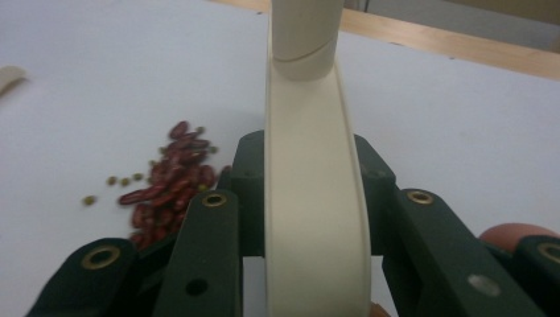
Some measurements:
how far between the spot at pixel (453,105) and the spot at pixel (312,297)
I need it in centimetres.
23.1 centimetres
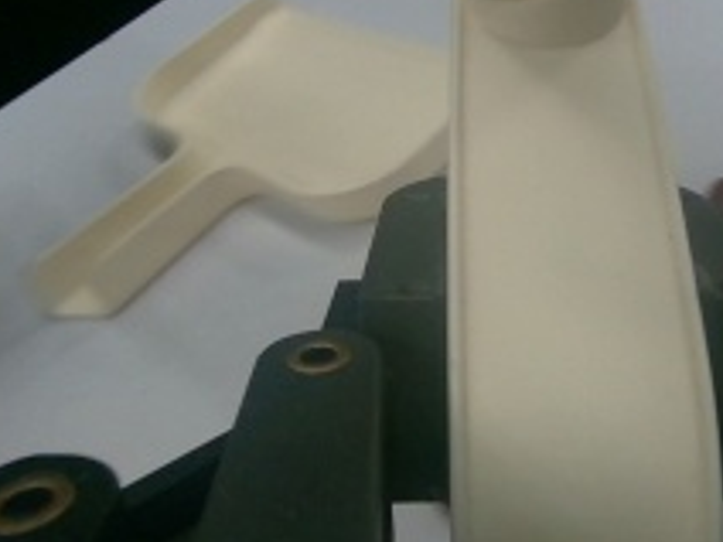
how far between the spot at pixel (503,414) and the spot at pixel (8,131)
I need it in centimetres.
41.6 centimetres
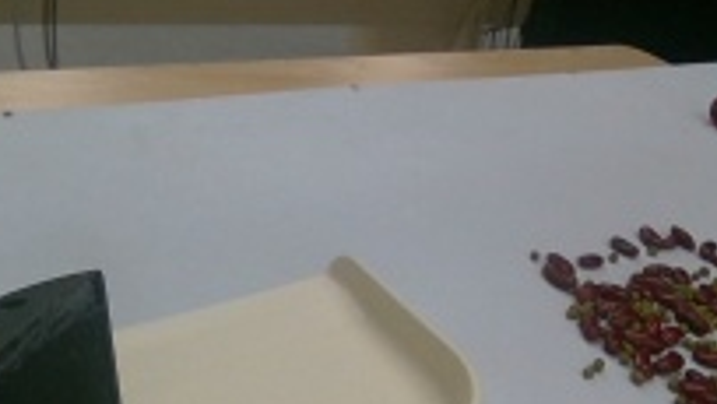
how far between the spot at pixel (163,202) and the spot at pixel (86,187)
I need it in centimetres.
3.3 centimetres
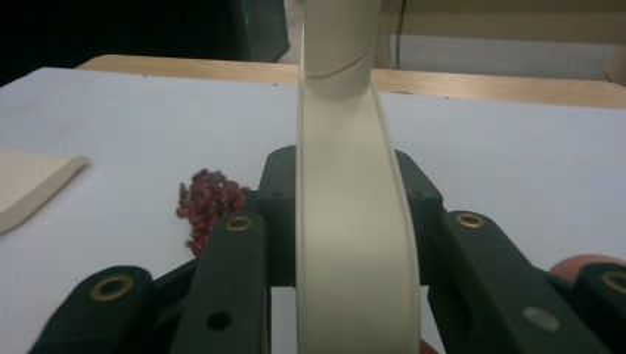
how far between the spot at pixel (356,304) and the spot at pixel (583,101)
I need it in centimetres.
42.6 centimetres
